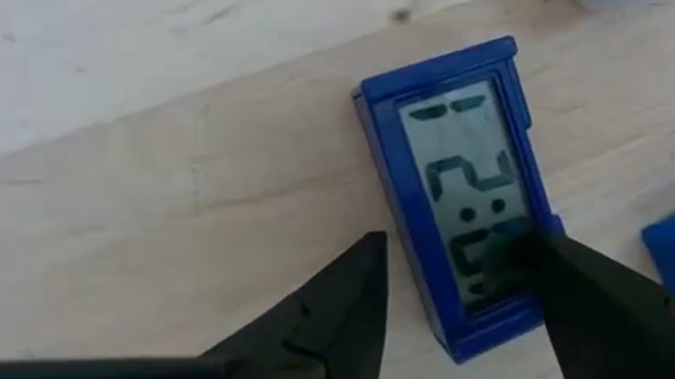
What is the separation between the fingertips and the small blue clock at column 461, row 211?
1.5 cm
